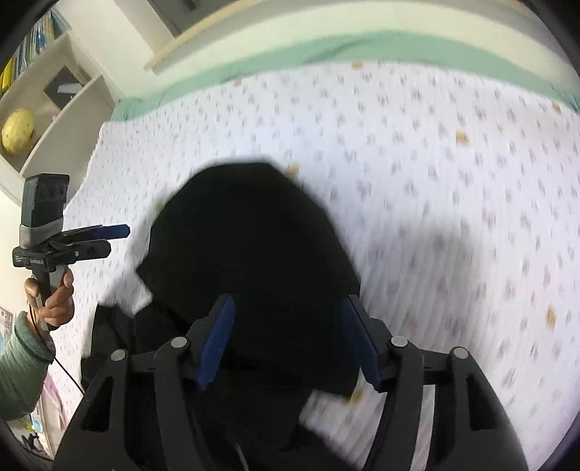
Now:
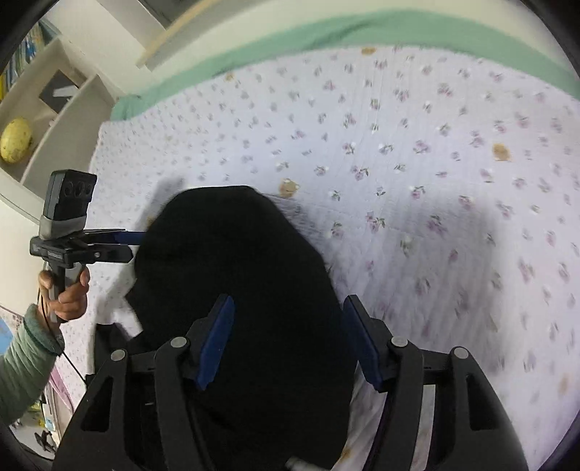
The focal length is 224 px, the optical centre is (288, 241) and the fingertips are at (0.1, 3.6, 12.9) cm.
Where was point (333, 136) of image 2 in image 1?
[328, 134]
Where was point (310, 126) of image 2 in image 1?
[309, 126]
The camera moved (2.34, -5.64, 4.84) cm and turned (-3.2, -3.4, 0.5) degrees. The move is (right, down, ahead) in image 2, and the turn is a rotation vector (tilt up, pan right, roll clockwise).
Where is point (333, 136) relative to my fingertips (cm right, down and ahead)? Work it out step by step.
In image 1: (328, 134)
Lens distortion: too large to triangulate
Estimated depth ≈ 27.6 cm
Right of the camera ≈ 6.1 cm
Down from the camera ≈ -14.2 cm
From the fingertips = (right, down, depth) - fingertips = (6.1, -14.2, 27.6) - (0.1, 3.6, 12.9) = (6.0, -17.8, 14.7) cm
Between the fingers? no
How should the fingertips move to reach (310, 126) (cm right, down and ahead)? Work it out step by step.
In image 1: (309, 126)
Lens distortion: too large to triangulate
Estimated depth ≈ 29.9 cm
Right of the camera ≈ 3.4 cm
Down from the camera ≈ -16.9 cm
From the fingertips = (right, down, depth) - fingertips = (3.4, -16.9, 29.9) - (0.1, 3.6, 12.9) = (3.3, -20.5, 17.0) cm
Between the fingers? no
